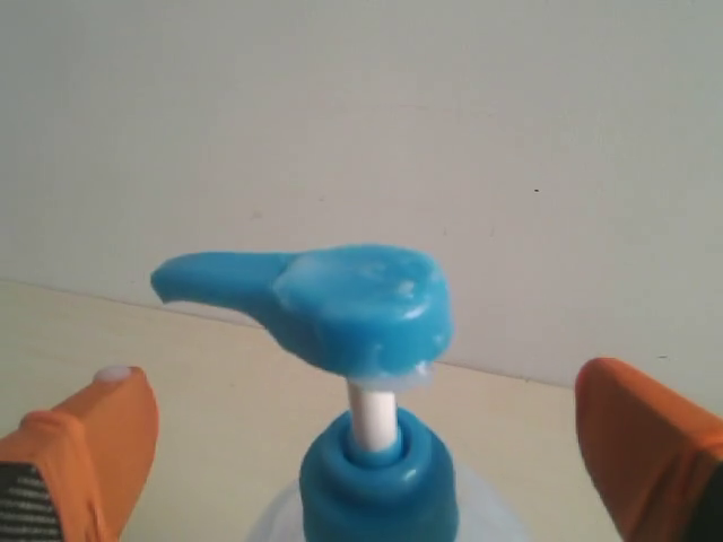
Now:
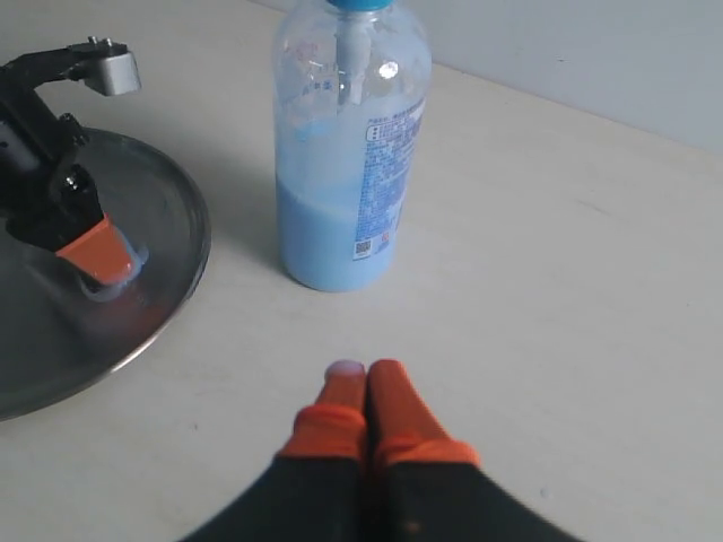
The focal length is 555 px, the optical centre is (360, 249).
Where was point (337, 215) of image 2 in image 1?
out of view
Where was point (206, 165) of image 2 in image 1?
out of view
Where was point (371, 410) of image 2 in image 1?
on the gripper
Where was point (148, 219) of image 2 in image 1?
out of view
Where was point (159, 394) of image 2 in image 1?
out of view
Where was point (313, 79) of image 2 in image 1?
out of view
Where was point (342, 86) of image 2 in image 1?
out of view
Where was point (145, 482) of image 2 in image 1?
out of view
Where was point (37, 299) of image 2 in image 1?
out of view
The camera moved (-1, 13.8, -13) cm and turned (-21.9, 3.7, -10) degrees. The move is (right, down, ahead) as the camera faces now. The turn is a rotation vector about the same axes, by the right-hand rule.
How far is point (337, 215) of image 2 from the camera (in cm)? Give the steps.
Match in image 1: out of view, so can't triangulate
Depth ≈ 31.7 cm
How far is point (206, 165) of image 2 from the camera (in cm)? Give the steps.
Match in image 1: out of view, so can't triangulate
Depth ≈ 44.7 cm
